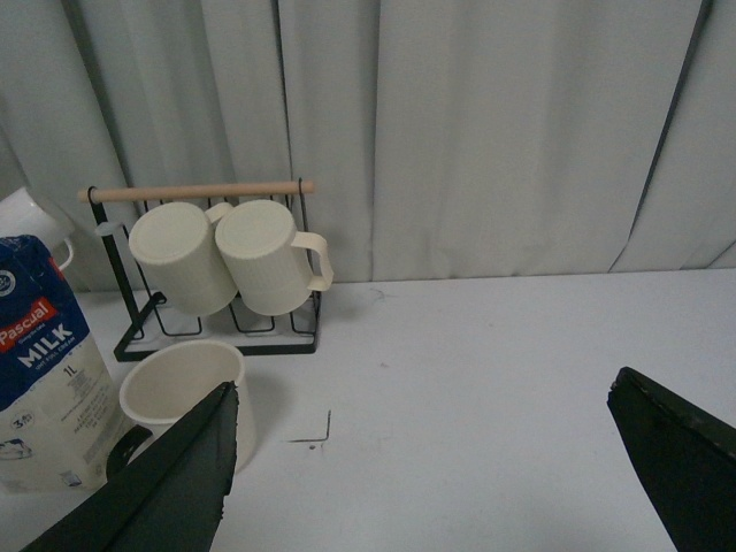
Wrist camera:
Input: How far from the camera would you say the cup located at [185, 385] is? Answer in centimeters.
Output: 39 cm
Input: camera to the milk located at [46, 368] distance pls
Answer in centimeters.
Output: 31 cm
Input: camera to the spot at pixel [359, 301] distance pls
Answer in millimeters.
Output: 590 mm
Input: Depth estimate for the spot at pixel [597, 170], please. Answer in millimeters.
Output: 531 mm
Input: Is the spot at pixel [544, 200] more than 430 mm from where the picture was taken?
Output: Yes
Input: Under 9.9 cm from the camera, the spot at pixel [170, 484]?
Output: Yes
